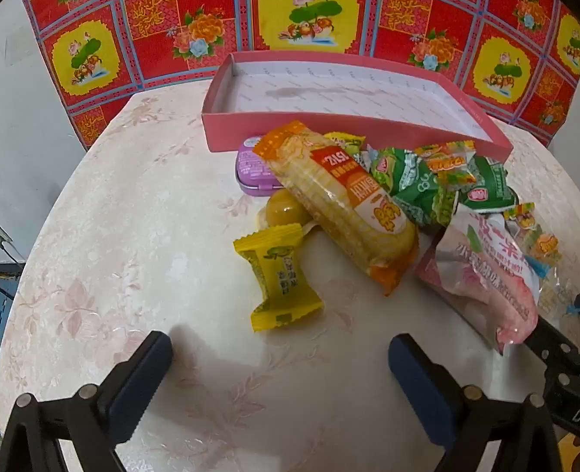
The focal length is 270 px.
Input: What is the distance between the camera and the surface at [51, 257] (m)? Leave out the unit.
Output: 0.129
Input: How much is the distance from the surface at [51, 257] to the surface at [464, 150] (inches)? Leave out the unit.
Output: 12.1
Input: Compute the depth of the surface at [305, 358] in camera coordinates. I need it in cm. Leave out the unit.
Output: 10.8
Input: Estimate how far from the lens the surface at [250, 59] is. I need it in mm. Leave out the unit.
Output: 268
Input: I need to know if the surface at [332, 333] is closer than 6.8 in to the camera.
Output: yes
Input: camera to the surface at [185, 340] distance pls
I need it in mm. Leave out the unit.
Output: 110
